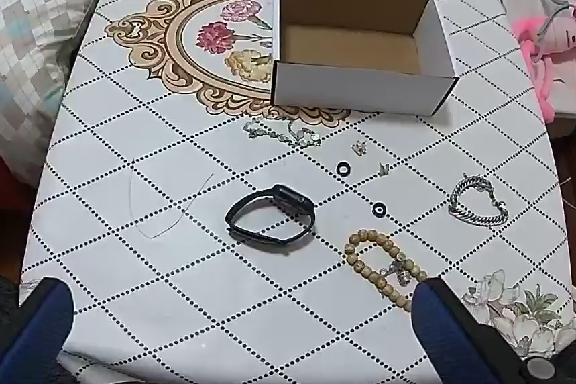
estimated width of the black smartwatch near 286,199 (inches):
2.1
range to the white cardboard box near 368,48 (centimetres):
44.2
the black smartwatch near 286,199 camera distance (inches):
13.4
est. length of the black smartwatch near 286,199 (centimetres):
7.6
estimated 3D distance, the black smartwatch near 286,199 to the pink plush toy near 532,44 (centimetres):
80.9
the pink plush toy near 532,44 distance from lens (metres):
0.746
